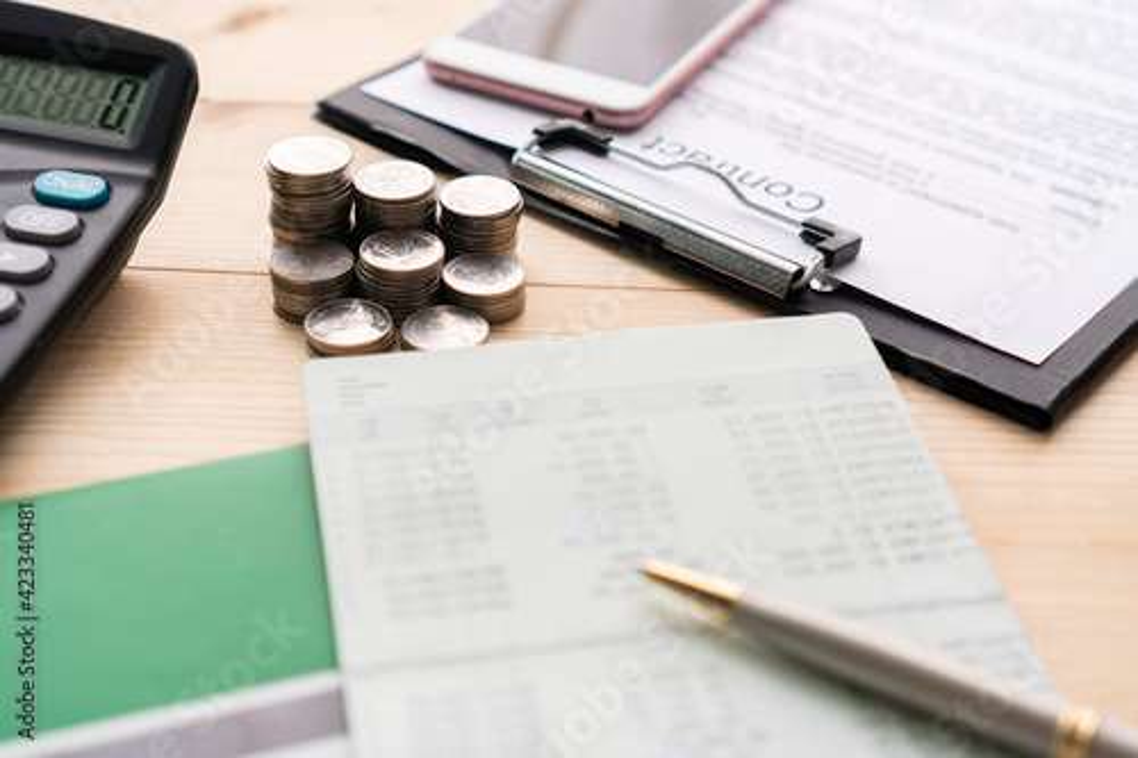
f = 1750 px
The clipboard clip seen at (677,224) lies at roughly 0.433 metres from the camera.
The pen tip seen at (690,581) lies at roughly 0.345 metres from the camera.
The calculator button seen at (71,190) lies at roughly 0.409 metres from the camera.
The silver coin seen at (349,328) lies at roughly 0.408 metres from the camera.
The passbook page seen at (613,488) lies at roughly 0.371 metres from the camera.
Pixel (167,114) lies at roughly 0.419 metres from the camera.
